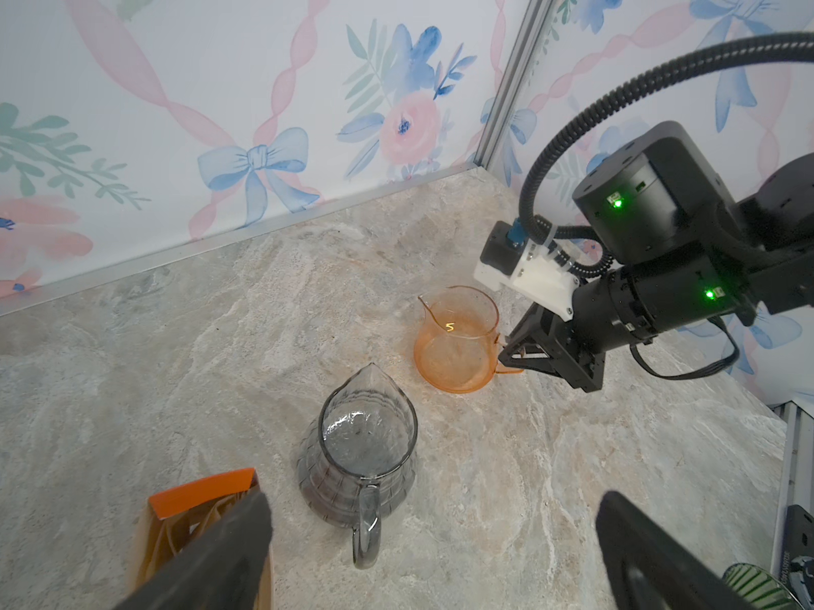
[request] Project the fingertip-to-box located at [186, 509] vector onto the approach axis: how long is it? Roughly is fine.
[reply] 7 centimetres.
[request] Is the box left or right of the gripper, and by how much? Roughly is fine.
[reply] Left: 14 centimetres.
